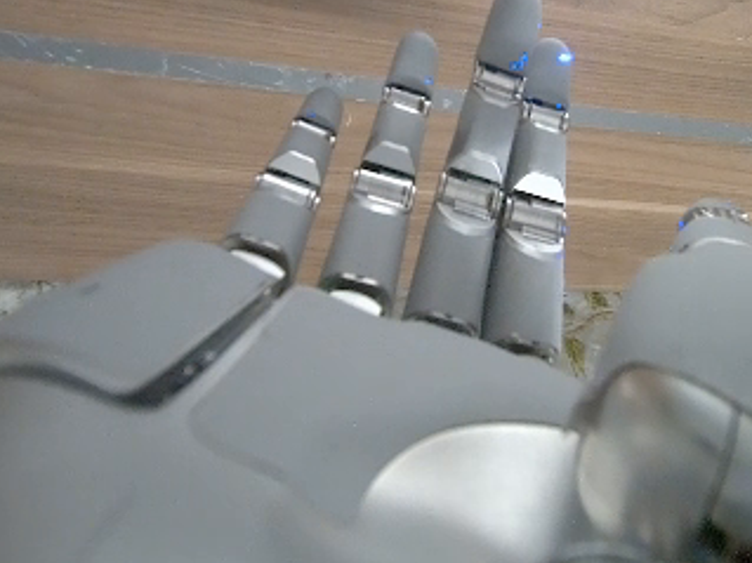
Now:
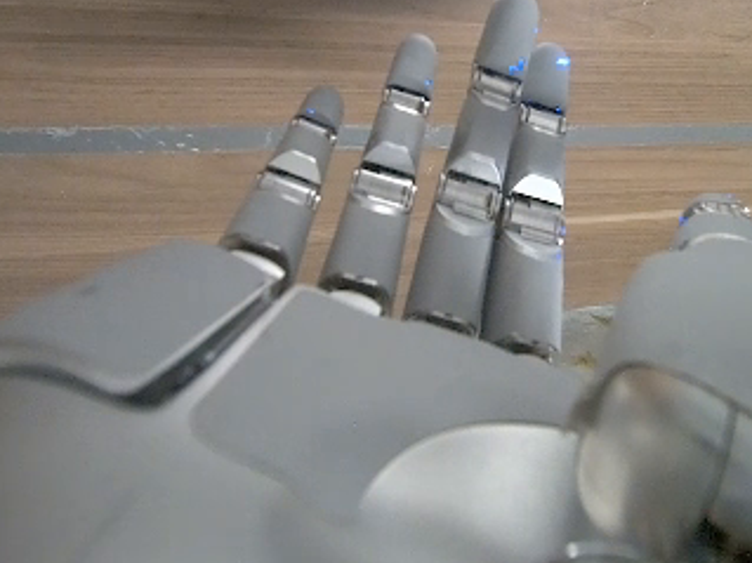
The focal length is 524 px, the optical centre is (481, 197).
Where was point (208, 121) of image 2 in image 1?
[96, 37]
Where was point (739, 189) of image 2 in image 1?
[702, 190]
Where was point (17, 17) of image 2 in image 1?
out of view
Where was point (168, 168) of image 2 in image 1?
[61, 83]
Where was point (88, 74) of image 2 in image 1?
out of view
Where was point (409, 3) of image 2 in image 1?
out of view
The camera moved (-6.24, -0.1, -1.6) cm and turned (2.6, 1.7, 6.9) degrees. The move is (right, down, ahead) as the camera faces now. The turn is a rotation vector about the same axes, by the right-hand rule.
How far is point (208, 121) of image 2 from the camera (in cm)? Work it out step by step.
Match in image 1: (96, 37)
Lens distortion: small, but non-square pixels can throw off triangulation
Depth ~ 26.9 cm
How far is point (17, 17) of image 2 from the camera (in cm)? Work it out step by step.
Match in image 1: out of view, so can't triangulate
Depth ~ 20.8 cm
